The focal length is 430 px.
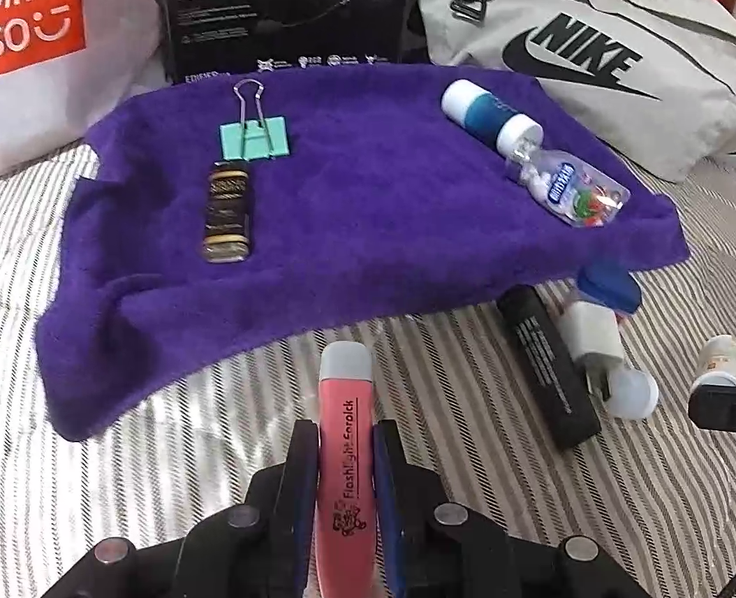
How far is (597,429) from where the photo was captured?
0.156 m

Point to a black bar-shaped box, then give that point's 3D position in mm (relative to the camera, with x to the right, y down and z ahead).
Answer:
[545,374], at (77, 32, 173)

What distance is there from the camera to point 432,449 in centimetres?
16.1

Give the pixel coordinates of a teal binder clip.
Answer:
(258, 135)

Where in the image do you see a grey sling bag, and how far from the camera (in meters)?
[594, 49], 0.286 meters

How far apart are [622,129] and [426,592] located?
0.395 m

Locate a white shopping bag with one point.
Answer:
(28,0)

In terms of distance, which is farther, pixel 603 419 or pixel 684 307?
pixel 684 307

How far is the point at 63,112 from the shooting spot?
9.40 inches

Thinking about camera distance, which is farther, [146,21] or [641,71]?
[641,71]

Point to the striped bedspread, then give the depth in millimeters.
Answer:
(71, 501), 127 millimeters

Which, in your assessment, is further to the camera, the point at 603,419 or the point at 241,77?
the point at 241,77

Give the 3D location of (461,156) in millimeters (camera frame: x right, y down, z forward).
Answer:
(66, -100, 285)

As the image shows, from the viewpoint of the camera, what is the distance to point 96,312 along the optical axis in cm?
13.3

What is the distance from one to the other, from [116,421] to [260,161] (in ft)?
0.584

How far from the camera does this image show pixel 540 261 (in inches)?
7.75

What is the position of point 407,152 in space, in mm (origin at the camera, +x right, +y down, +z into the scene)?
(28, -100, 280)

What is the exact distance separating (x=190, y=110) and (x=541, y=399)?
28.5 centimetres

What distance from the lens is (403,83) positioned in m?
0.312

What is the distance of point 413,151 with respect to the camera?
283mm

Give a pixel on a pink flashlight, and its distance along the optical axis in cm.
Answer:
[345, 489], 10.6 cm

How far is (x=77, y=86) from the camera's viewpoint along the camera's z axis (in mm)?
232

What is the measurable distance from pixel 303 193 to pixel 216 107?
111 mm
